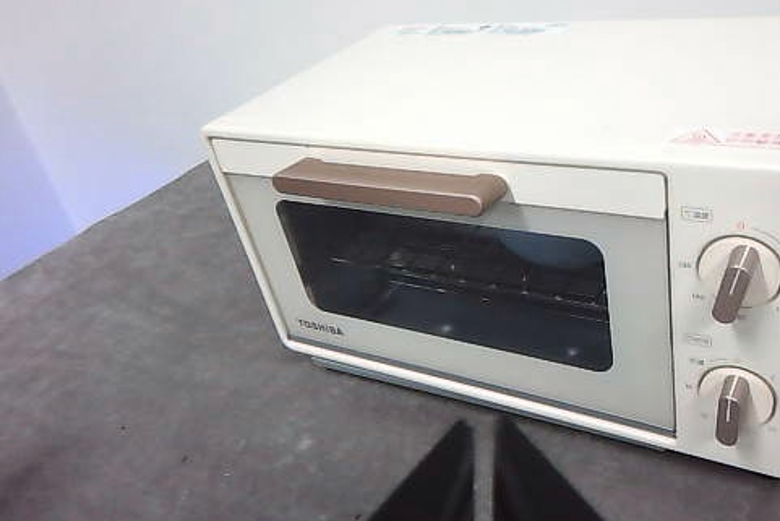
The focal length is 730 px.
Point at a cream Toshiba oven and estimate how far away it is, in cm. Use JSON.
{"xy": [584, 226], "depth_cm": 35.4}
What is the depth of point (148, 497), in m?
0.474
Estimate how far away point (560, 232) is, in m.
0.364
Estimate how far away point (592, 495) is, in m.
0.423
